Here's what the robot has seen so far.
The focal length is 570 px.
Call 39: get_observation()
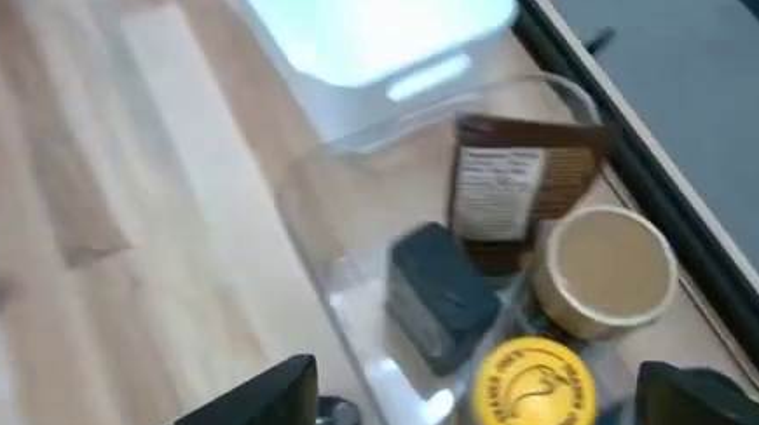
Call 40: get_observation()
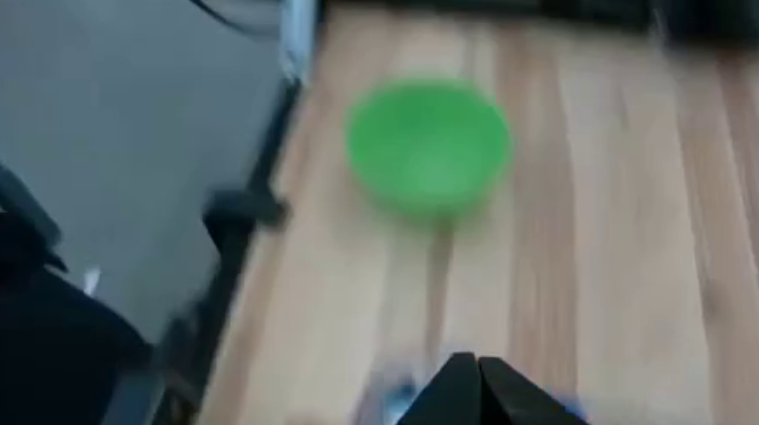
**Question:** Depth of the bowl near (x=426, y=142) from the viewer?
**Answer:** Approx. 17.8 inches

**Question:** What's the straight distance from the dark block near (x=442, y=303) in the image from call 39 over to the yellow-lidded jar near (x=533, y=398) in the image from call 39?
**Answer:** Approx. 2.6 inches

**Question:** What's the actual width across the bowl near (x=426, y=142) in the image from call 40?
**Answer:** Approx. 4.6 inches

